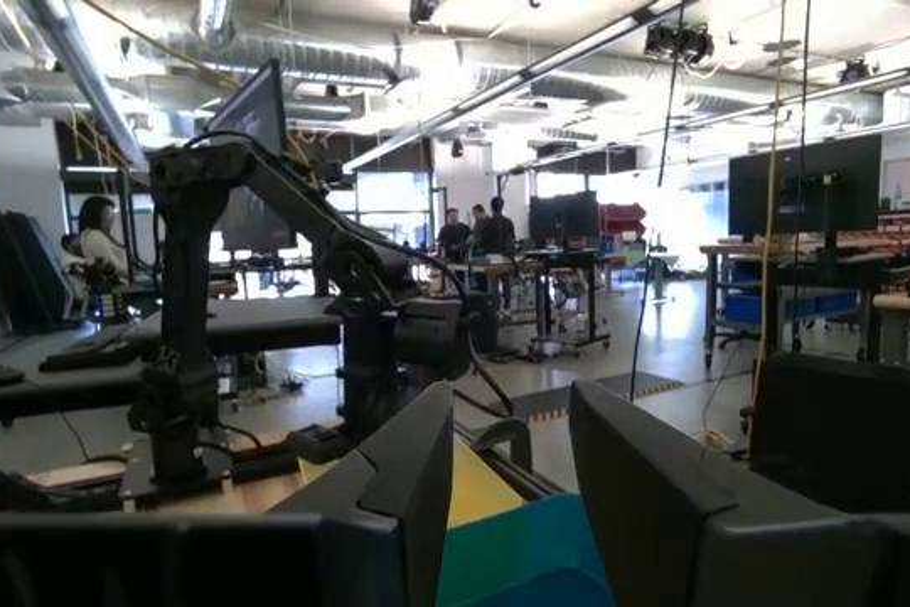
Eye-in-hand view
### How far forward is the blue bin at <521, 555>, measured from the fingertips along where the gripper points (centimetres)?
Approximately 28.0 centimetres.

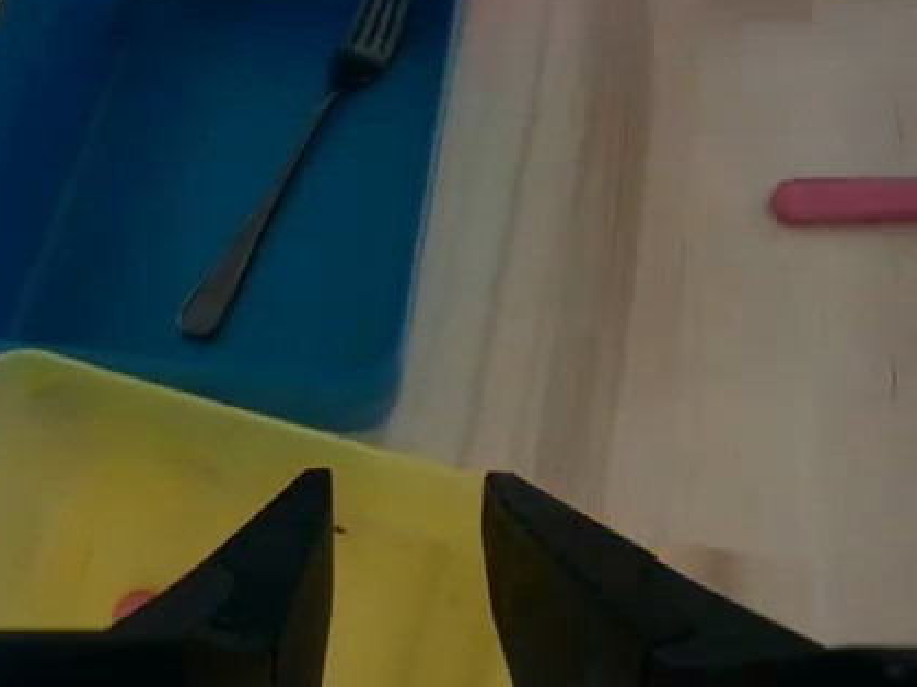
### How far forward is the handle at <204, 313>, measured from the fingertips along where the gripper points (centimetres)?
Approximately 18.5 centimetres.

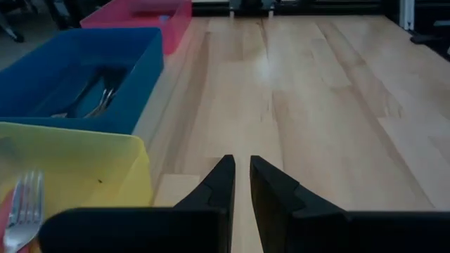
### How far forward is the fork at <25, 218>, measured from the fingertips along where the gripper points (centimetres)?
Approximately 6.3 centimetres.

